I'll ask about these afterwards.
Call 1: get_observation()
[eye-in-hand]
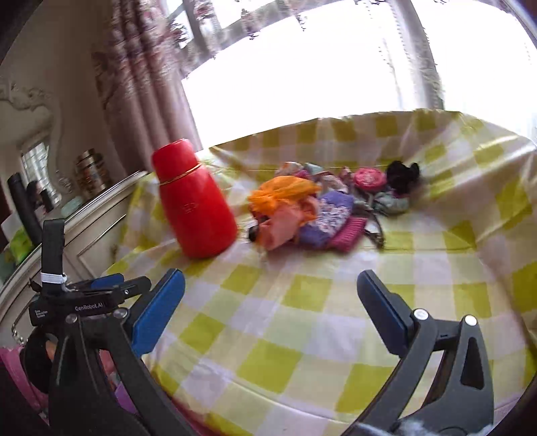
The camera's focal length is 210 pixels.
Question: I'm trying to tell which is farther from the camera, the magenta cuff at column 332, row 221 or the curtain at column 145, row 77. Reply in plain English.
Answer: Depth comparison of the magenta cuff at column 332, row 221 and the curtain at column 145, row 77: the farther is the curtain.

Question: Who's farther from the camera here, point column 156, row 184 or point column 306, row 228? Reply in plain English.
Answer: Seen from the camera, of point column 156, row 184 and point column 306, row 228 the further one is point column 156, row 184.

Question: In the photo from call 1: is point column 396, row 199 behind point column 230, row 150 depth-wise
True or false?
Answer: False

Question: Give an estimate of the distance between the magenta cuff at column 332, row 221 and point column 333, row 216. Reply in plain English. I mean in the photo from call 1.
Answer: A string stretched from the magenta cuff at column 332, row 221 to point column 333, row 216 would measure 14 mm.

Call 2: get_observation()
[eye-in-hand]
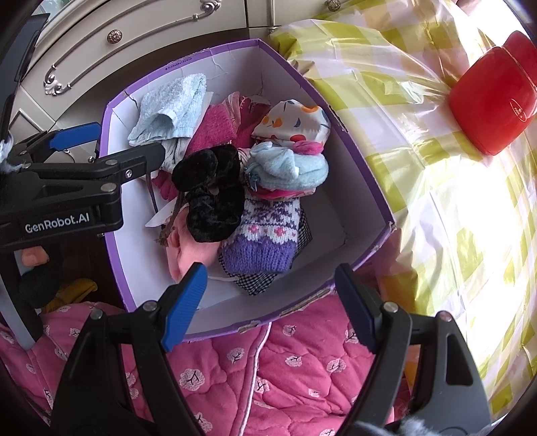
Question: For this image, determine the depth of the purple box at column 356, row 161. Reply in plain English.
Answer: The z-distance from the camera to the purple box at column 356, row 161 is 170 mm.

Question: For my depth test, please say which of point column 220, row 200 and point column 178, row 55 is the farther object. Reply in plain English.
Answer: Between point column 220, row 200 and point column 178, row 55, the object deeper in the scene is point column 178, row 55.

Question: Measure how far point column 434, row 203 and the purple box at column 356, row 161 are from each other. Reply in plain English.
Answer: From point column 434, row 203 to the purple box at column 356, row 161 it is 94 mm.

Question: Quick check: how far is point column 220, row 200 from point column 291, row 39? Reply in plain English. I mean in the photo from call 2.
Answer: Taking depth into account, point column 220, row 200 and point column 291, row 39 are 223 mm apart.

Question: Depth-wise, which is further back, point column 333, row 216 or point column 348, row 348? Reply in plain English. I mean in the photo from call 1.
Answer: Ranking point column 333, row 216 and point column 348, row 348 by depth, the farther comes out as point column 333, row 216.

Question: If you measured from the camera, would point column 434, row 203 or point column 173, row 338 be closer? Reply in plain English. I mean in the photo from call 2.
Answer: Of point column 434, row 203 and point column 173, row 338, nearest the camera position is point column 173, row 338.

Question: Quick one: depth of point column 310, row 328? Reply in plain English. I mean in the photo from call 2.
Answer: The camera is separated from point column 310, row 328 by 174 mm.

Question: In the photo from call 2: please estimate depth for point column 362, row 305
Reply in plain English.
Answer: Looking through the camera, point column 362, row 305 is about 71 mm away.

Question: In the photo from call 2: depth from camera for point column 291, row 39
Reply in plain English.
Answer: Point column 291, row 39 lies at roughly 197 mm from the camera.

